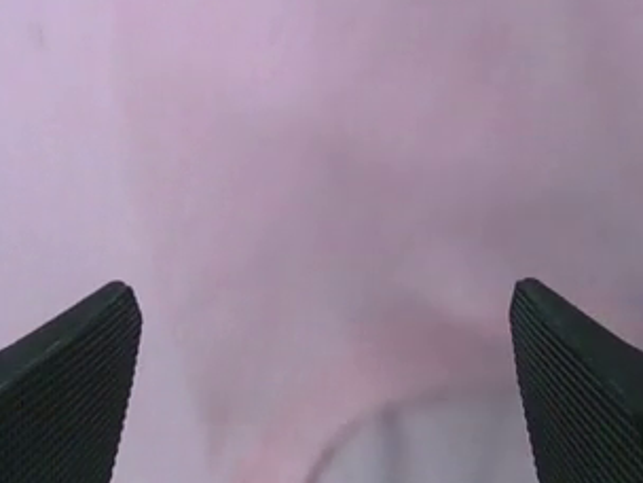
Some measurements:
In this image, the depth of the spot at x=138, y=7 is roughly 23 cm.
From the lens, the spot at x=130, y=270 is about 25 cm away.
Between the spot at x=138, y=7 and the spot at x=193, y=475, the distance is 14 cm.
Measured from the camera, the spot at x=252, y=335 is 24 cm away.
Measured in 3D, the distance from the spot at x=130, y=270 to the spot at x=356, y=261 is 7 cm.
